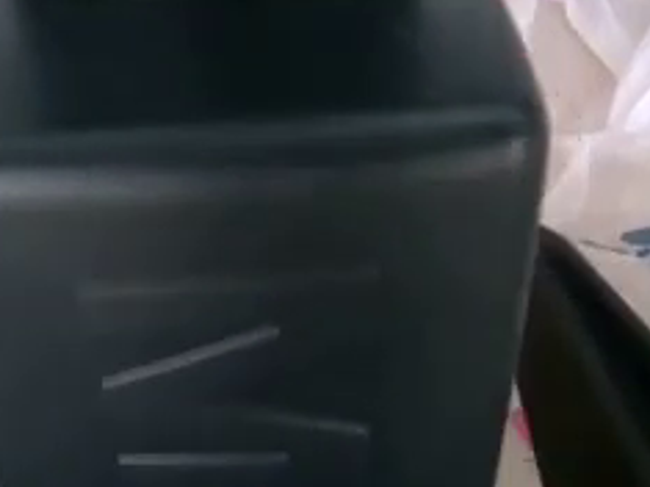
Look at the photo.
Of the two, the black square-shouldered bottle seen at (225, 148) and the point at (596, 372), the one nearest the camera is the black square-shouldered bottle seen at (225, 148).
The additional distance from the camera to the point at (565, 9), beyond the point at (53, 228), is 7.7 inches.
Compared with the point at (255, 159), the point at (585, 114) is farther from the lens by 7.4 inches.
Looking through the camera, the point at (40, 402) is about 2.3 inches away.
